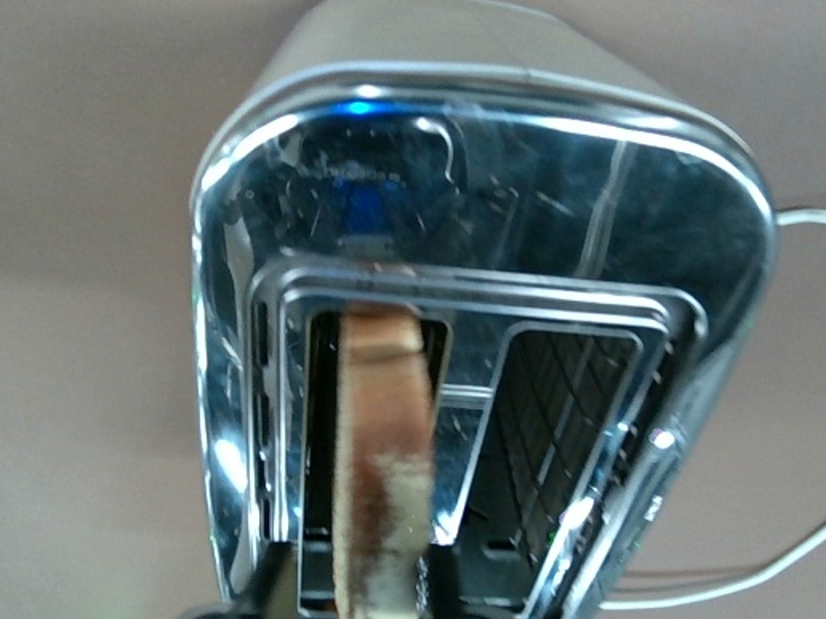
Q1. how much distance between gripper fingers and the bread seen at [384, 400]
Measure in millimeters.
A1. 51 millimetres

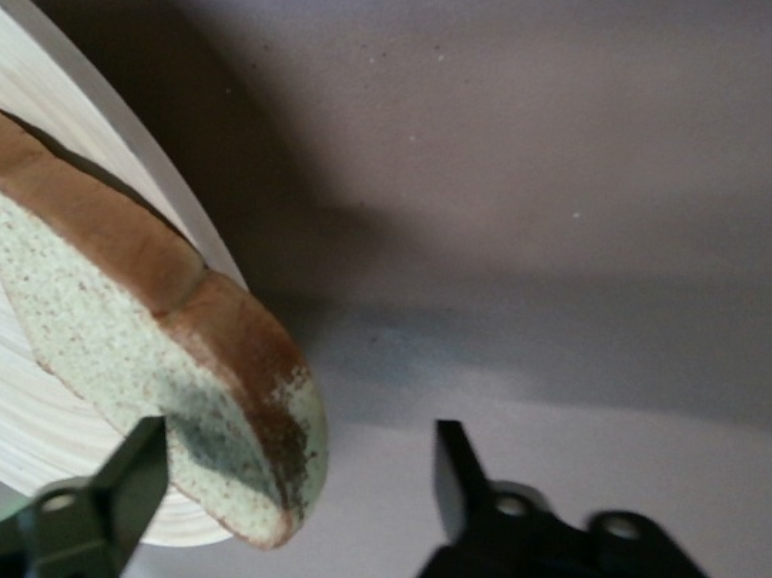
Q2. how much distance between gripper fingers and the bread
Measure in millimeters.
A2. 65 millimetres

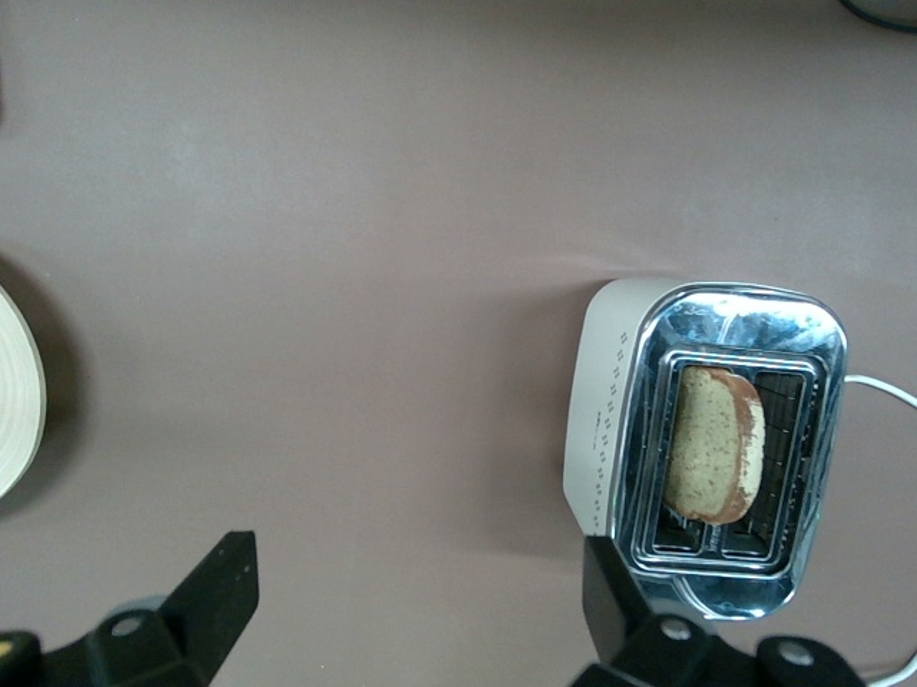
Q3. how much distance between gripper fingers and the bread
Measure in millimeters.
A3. 268 millimetres

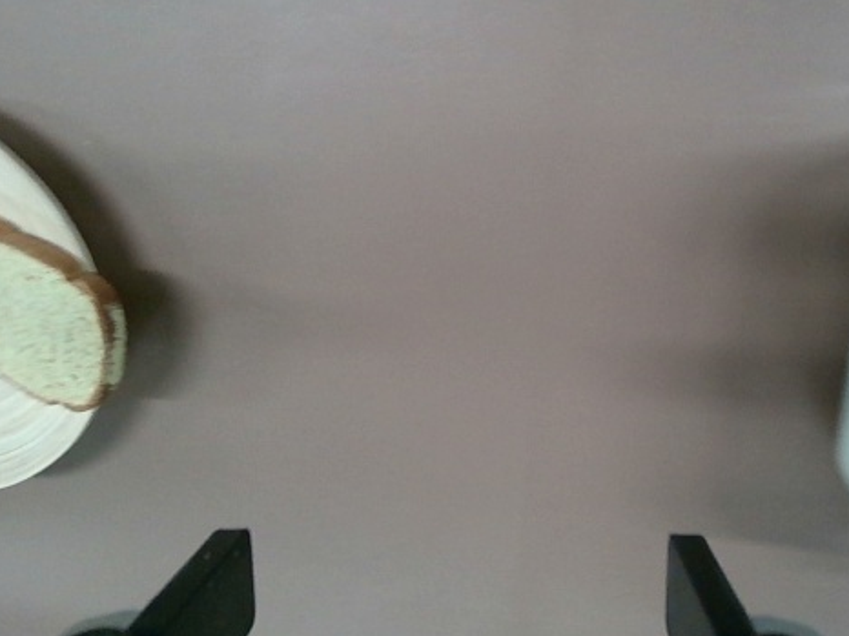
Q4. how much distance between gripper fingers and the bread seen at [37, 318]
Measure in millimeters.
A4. 427 millimetres

